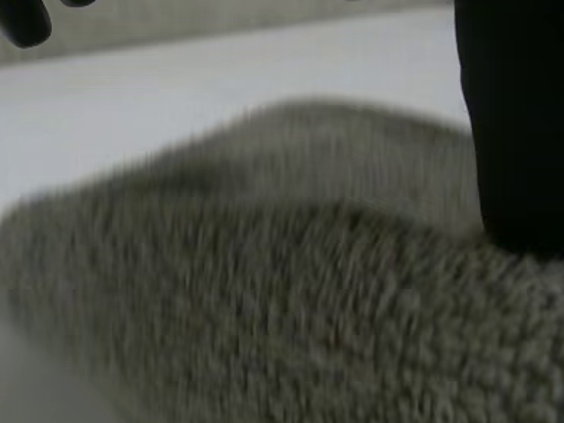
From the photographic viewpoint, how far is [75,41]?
2.018 ft

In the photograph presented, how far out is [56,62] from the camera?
61.0 centimetres

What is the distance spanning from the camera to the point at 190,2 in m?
0.671

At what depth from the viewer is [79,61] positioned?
61.9cm

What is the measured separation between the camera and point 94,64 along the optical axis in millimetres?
615

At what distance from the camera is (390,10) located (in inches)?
33.10

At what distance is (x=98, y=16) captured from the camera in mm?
619

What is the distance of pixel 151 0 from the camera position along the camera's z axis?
25.37 inches
